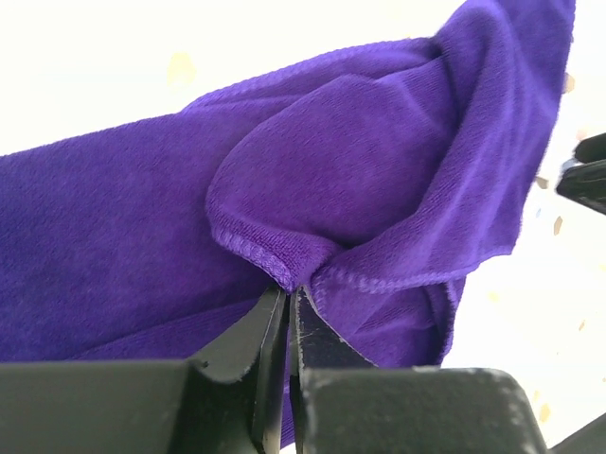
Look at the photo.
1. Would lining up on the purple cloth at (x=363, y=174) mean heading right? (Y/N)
Y
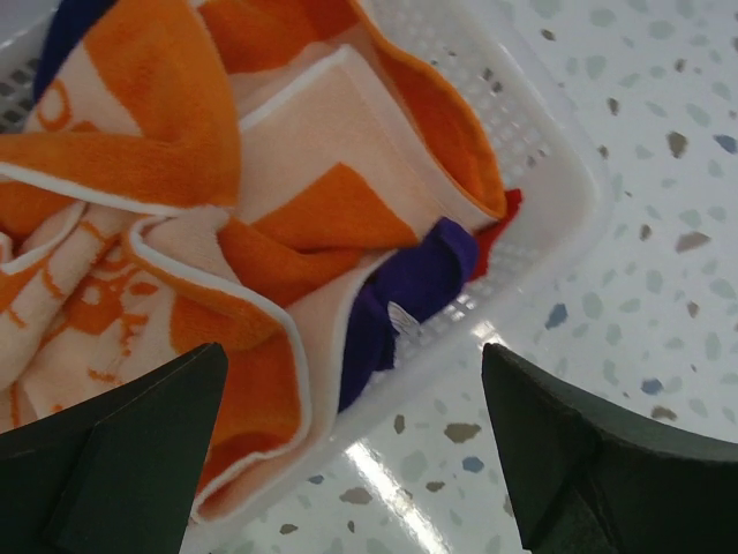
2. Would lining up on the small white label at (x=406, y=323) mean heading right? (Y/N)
Y
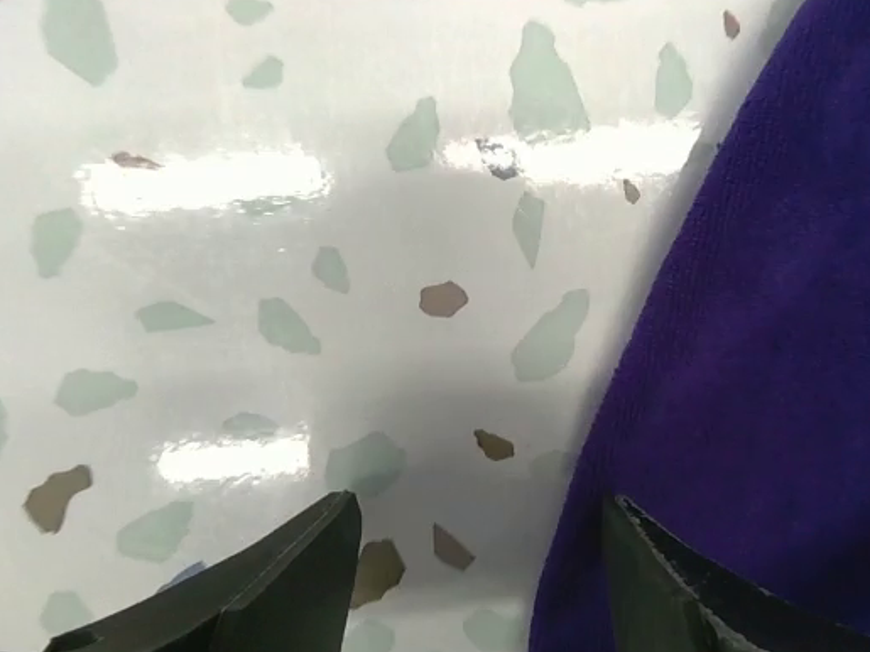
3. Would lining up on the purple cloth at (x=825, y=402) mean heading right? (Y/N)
Y
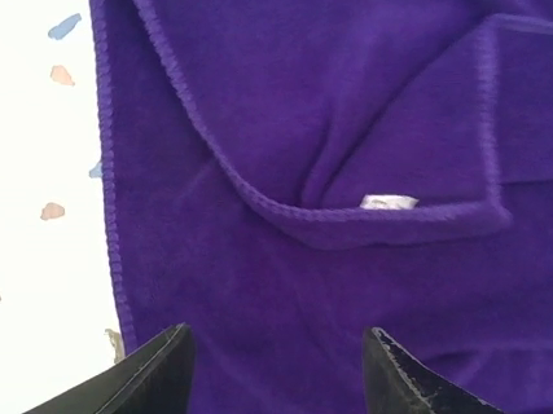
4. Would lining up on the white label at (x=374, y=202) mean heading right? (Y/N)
Y
